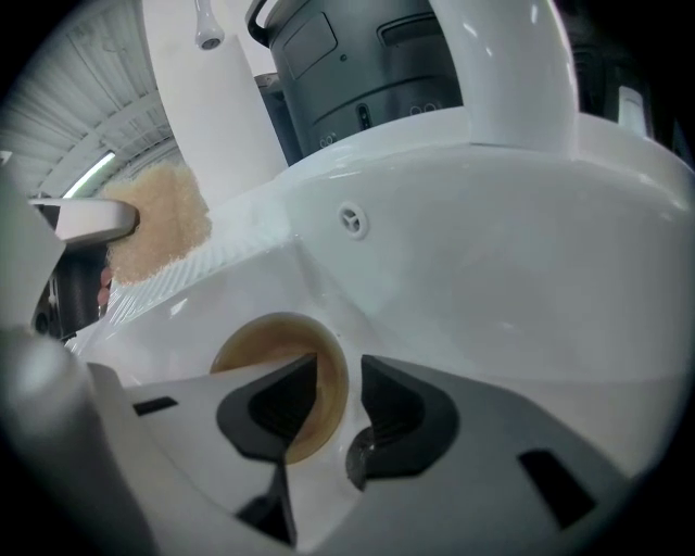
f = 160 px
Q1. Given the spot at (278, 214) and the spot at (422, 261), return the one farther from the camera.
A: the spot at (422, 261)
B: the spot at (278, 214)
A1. B

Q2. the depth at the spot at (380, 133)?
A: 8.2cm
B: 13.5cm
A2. B

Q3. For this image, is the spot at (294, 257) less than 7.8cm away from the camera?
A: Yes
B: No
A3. B

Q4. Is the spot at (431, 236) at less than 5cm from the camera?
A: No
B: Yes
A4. A

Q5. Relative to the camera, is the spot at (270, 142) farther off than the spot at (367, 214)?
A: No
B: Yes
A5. B

